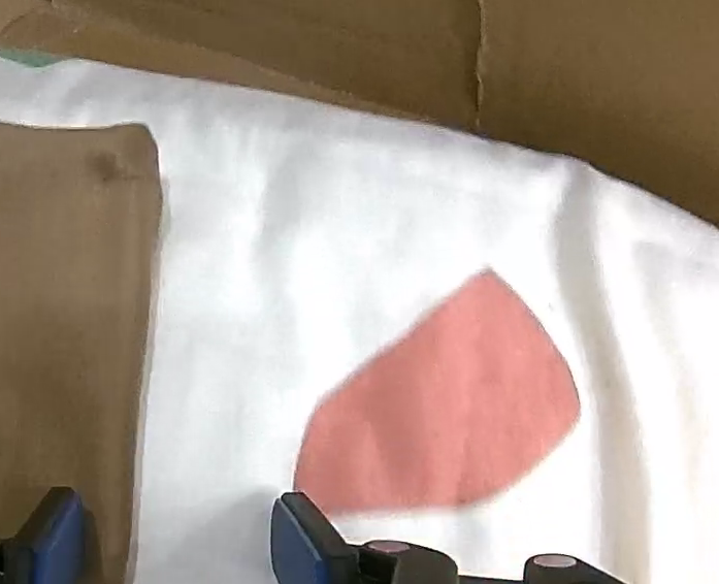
By my estimate, point (x=151, y=293) is eight inches from the camera.
The range from the camera to point (x=488, y=488) is seven inches.
The depth of point (x=491, y=75) is ten inches.
Point (x=263, y=26) has a depth from the camera of eleven inches.
Comparing point (x=0, y=410) with point (x=486, y=224), the nearer to the camera is point (x=0, y=410).
From point (x=491, y=75) to point (x=263, y=26) it is four inches.
From the viewpoint of this photo, point (x=392, y=214) is nine inches away.
